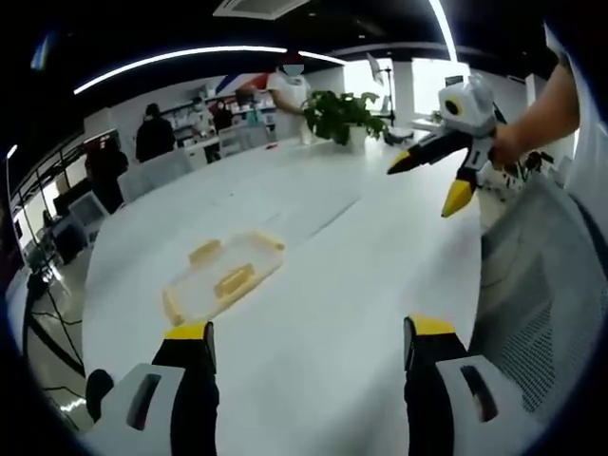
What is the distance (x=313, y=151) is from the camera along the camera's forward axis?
86.2cm

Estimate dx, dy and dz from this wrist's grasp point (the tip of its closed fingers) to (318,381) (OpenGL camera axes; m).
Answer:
(0.012, -0.089, -0.022)

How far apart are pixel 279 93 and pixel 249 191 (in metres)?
1.350

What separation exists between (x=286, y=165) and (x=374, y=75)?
182.7 centimetres

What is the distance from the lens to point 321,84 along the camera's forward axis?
5.088 m

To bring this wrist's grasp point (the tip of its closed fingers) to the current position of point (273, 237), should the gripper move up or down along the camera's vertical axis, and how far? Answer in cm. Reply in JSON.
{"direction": "up", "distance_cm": 3.5}

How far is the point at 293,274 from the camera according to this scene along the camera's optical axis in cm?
26.6

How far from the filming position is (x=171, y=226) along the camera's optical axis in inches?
16.49

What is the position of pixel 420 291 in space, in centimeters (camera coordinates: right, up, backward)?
(13.8, -7.7, -21.5)

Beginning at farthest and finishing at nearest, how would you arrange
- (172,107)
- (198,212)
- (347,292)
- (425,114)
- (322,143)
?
(425,114), (172,107), (322,143), (198,212), (347,292)

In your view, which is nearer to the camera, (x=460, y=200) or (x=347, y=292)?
(x=460, y=200)

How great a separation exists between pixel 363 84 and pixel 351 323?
610.8cm

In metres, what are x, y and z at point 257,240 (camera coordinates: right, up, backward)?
(-0.084, -0.020, -0.326)

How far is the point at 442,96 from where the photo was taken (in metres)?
0.176

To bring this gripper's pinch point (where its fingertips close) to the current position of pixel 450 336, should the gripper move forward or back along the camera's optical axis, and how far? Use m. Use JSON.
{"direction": "back", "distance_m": 0.054}

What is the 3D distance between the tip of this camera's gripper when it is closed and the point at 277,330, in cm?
9.8

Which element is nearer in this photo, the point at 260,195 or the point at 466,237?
the point at 466,237

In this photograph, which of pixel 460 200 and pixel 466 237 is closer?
pixel 460 200

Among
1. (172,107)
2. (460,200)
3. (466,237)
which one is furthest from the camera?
(172,107)

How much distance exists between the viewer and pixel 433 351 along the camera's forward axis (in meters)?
0.065

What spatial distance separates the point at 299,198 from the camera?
460 mm

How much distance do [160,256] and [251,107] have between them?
4.391 meters

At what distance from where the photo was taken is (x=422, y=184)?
1.560 feet

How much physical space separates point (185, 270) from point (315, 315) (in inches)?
8.85

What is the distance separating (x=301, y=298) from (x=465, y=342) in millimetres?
203

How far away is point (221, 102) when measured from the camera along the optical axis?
3835 mm

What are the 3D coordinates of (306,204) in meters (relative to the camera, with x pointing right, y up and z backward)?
(-0.005, 0.052, -0.428)
